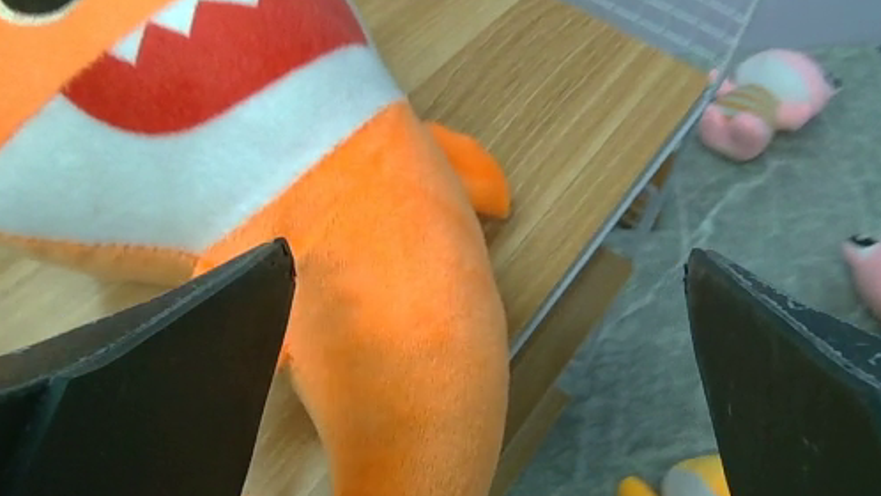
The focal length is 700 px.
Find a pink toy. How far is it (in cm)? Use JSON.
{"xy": [779, 87], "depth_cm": 80.4}
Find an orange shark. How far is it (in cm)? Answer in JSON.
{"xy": [177, 100], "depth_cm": 15.9}
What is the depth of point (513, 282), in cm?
23.3
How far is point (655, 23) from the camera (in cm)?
30.9
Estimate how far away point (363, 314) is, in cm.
16.5
